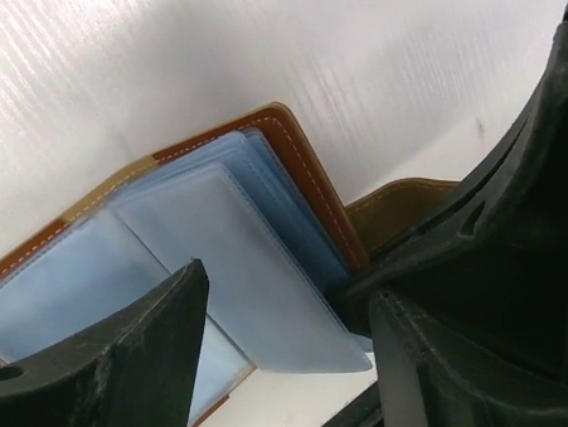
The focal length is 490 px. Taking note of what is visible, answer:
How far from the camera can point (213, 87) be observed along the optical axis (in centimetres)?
18.9

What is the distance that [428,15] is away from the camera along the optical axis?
0.730ft

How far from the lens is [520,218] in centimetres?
9.5

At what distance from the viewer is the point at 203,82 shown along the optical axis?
0.613 feet

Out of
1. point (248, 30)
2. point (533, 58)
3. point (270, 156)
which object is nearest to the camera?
point (270, 156)

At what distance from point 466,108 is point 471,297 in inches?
5.57

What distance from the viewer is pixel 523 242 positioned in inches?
3.84

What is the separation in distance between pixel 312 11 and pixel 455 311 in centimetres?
13.1

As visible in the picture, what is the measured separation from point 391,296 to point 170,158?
0.329ft

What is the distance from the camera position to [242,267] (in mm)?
164

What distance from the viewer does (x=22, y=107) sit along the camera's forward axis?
0.17 meters

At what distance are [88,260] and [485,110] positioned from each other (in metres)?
0.20

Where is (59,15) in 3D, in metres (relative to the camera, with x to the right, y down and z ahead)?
(-0.072, -0.064, 0.164)

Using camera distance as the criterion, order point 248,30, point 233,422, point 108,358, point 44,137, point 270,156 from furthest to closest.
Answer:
point 233,422
point 248,30
point 44,137
point 270,156
point 108,358

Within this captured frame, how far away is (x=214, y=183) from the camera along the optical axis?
0.14 m

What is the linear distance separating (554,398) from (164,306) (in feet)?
0.28

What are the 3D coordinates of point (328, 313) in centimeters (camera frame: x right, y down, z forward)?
(1.5, 3.3, 16.1)

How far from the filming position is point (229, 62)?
190 millimetres

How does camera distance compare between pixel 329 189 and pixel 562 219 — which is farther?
pixel 329 189

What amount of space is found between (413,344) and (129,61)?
0.14m

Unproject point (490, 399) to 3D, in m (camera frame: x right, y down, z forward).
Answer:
(0.027, 0.024, 0.061)

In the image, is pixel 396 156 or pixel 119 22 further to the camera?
pixel 396 156

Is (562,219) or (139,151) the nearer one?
(562,219)
